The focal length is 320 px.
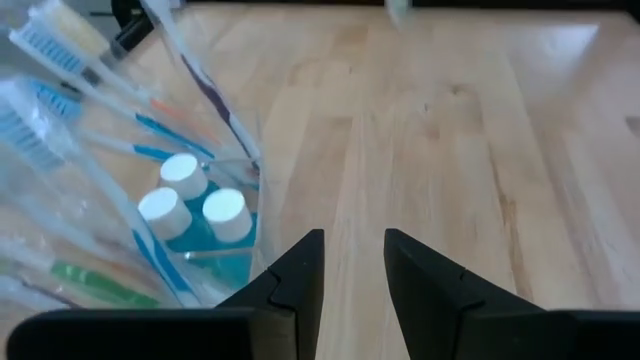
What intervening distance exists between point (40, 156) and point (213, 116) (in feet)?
0.79

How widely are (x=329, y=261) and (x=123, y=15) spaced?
0.55 metres

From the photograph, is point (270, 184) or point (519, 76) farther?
point (519, 76)

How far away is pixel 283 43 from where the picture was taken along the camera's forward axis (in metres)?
0.47

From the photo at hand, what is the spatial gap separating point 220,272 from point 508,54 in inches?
17.27

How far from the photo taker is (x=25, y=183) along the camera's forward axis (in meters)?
0.13

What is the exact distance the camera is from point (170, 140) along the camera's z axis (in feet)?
0.70

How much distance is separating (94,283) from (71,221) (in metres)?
0.03

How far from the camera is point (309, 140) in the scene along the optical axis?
1.106 ft

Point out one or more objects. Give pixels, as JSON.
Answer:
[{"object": "container", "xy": [119, 216]}]

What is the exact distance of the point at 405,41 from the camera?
0.45m

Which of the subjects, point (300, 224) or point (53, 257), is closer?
point (53, 257)

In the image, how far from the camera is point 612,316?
0.04 m

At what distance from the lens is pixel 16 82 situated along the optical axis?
0.14 m

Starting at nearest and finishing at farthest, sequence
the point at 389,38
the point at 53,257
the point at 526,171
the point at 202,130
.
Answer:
the point at 53,257
the point at 202,130
the point at 526,171
the point at 389,38

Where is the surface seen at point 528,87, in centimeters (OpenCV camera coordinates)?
(24.0, -11.1, 37.3)

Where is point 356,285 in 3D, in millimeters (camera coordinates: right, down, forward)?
(25, 75, 238)

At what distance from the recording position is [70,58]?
16.8 cm
